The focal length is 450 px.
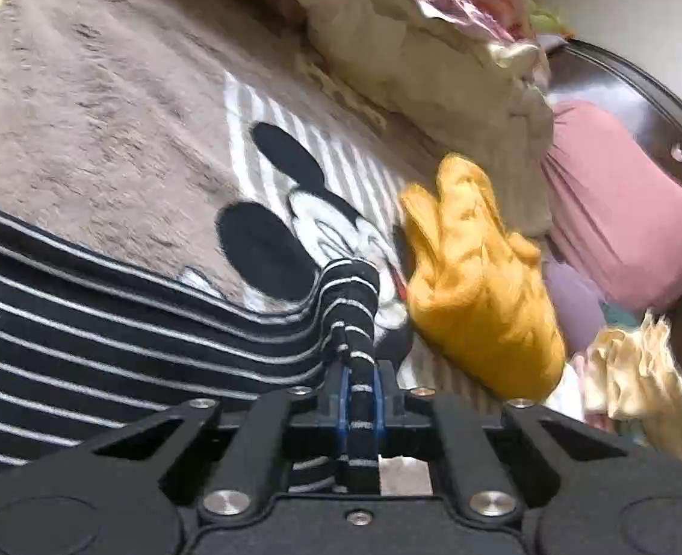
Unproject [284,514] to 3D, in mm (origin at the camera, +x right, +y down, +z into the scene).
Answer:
(-9, 36, 62)

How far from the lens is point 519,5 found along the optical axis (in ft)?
2.14

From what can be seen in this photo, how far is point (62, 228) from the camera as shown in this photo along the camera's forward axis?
15.9cm

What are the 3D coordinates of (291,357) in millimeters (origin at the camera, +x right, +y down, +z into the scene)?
(-23, 38, 208)

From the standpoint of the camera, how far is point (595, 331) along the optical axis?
0.58 meters

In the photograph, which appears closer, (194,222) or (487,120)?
(194,222)

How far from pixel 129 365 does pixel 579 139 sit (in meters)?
1.06

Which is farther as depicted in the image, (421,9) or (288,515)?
(421,9)

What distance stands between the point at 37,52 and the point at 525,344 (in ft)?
1.24

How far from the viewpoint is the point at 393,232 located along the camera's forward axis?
1.241 ft

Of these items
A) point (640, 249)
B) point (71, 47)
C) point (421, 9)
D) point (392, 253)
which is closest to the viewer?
point (71, 47)

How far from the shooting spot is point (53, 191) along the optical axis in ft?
0.53

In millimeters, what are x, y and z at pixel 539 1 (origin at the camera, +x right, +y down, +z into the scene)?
(727, -1027, 1320)

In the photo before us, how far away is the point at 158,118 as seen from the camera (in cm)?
23.2

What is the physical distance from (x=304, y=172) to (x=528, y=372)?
0.23 m

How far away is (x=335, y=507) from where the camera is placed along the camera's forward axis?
63mm

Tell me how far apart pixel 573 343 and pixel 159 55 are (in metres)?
0.60

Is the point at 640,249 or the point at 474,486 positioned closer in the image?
the point at 474,486

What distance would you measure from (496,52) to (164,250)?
0.47 metres

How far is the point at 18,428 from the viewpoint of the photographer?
10.7 centimetres

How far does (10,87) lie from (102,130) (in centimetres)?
5.7

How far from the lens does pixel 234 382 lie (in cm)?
18.0

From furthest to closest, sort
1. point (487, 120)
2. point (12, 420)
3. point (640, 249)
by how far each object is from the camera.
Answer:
1. point (640, 249)
2. point (487, 120)
3. point (12, 420)
